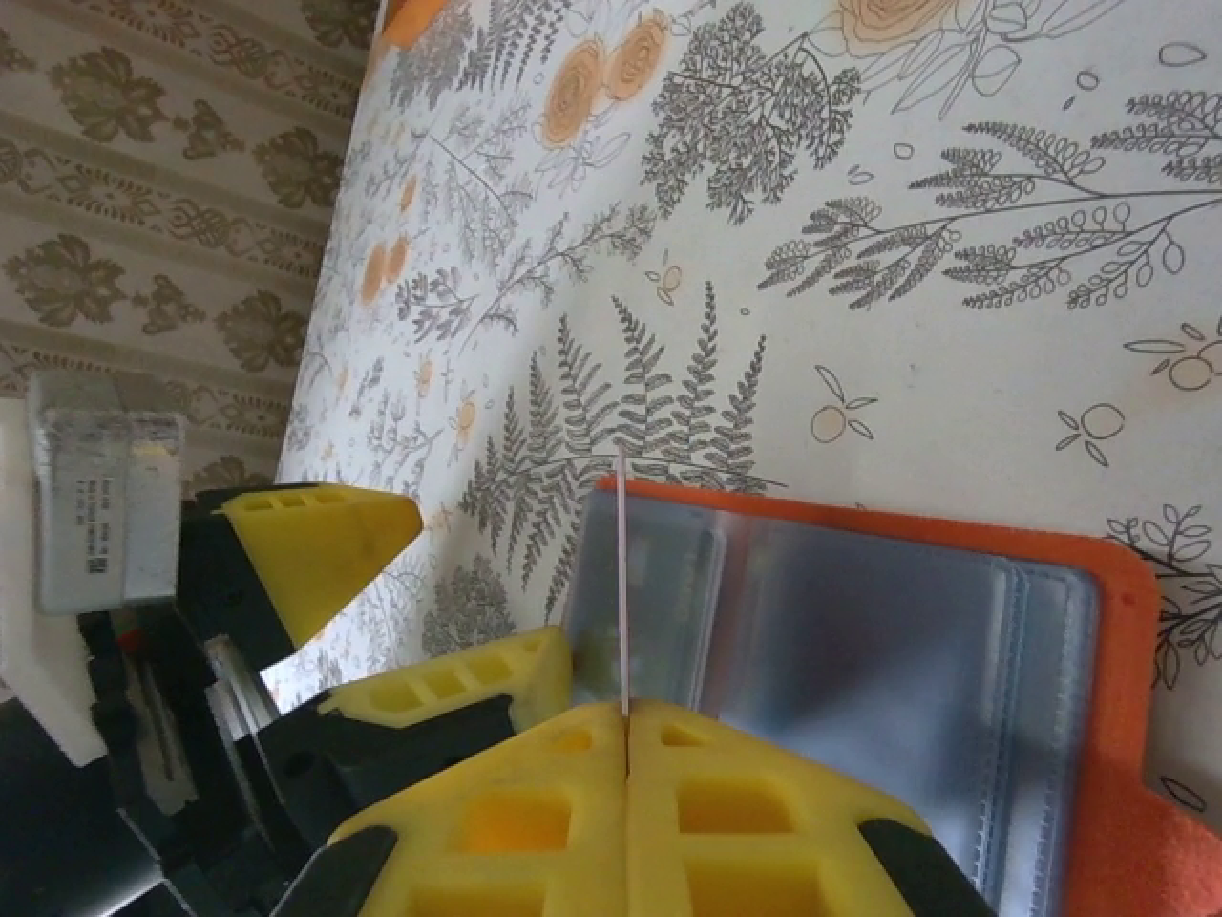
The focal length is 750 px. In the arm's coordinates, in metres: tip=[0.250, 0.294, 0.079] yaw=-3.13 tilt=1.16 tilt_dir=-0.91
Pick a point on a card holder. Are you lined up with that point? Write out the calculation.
Card holder: at (919, 650)
Going straight down, the gripper lands at: (886, 740)
Offset right in the image ≈ 0.009 m
Offset up in the image ≈ 0.013 m
Image right, in the arm's axes = (cos(yaw), sin(yaw)) = (cos(-3.13), sin(-3.13)) = (-1.000, -0.012)
Image up, in the arm's axes = (-sin(yaw), cos(yaw)) = (0.012, -1.000)
Move = offset right × image right + offset up × image up = 0.009 × (-1.000, -0.012) + 0.013 × (0.012, -1.000) = (-0.009, -0.013) m
New position = tip + move = (0.250, 0.294) + (-0.009, -0.013) = (0.241, 0.281) m
Distance to move = √((-0.009)² + (-0.013)²) = 0.016 m
Lined up (within 0.02 m)? 0.016 < 0.02, so yes
